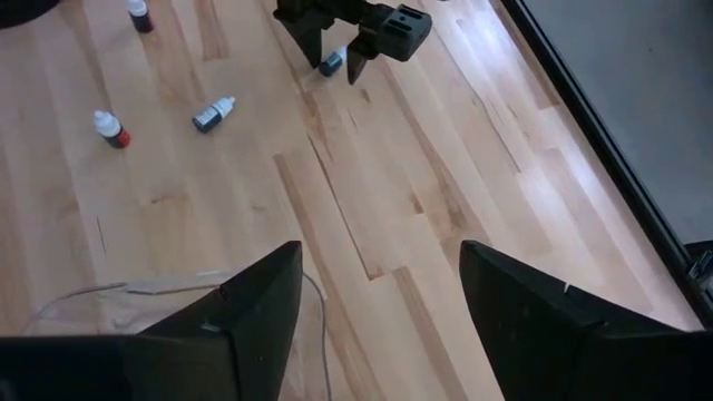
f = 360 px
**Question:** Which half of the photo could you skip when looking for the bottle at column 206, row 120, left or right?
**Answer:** Right.

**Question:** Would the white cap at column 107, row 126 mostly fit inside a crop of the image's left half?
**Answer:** Yes.

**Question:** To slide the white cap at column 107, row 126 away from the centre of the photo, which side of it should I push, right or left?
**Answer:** Right.

